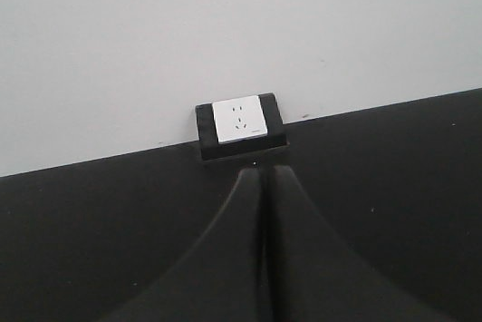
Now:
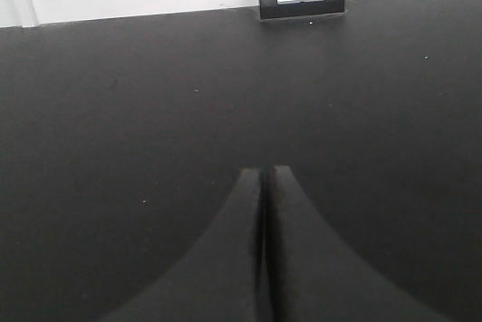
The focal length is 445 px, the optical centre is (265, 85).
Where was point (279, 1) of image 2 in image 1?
[220, 141]
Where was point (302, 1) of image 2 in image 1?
[243, 139]
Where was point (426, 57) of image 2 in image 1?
[373, 210]
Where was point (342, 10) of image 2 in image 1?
[285, 143]
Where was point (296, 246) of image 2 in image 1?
on the gripper
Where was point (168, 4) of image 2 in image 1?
[102, 149]
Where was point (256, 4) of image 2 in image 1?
[197, 140]
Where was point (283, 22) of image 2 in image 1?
[225, 164]
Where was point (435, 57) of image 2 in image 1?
[381, 209]
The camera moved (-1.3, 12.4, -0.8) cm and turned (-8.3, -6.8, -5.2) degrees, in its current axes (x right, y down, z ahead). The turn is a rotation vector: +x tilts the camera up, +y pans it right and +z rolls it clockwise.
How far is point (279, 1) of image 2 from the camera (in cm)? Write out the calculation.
In image 1: (220, 141)
Lens distortion: small
Without the rotation = (220, 141) rotated by (8.3, 6.8, 5.2) degrees = (271, 74)
Shift in y = 74 - 1 = 73 px
Pixels from centre = 74 - 85 = -11 px
Depth = (focal length · move down - pixels from centre · move ahead) / shift = (445 · 12.4 - (-11) · (-0.8)) / 73 = (5518 - 8.8) / 73 = 5509.2 / 73 = 75.5 cm
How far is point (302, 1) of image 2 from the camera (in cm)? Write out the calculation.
In image 1: (243, 139)
Lens distortion: small
Without the rotation = (243, 139) rotated by (8.3, 6.8, 5.2) degrees = (294, 74)
Shift in y = 74 - 1 = 73 px
Pixels from centre = 74 - 85 = -11 px
Depth = (focal length · move down - pixels from centre · move ahead) / shift = (445 · 12.4 - (-11) · (-0.8)) / 73 = (5518 - 8.8) / 73 = 5509.2 / 73 = 75.5 cm
